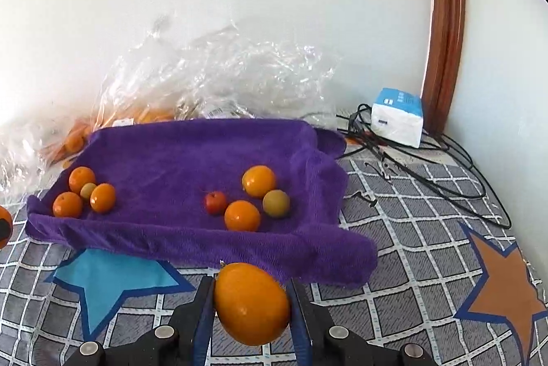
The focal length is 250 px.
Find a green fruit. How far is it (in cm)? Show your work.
Position in the image: (275, 201)
Endpoints: (276, 189), (276, 218)
Size in pixels = 218 - 189 = 29 px
Physical size ≈ 2.7 cm
Distance = focal length * physical size / size in pixels = 250 * 2.7 / 29 = 23.3 cm
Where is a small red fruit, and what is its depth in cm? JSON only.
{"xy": [215, 200], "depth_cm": 24.7}
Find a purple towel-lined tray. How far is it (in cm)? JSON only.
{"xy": [162, 168], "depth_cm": 32.0}
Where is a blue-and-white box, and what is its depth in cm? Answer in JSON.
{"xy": [396, 110], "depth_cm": 32.5}
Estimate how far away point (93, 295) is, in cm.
19.8
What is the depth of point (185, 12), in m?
0.337
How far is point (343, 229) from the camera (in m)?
0.184
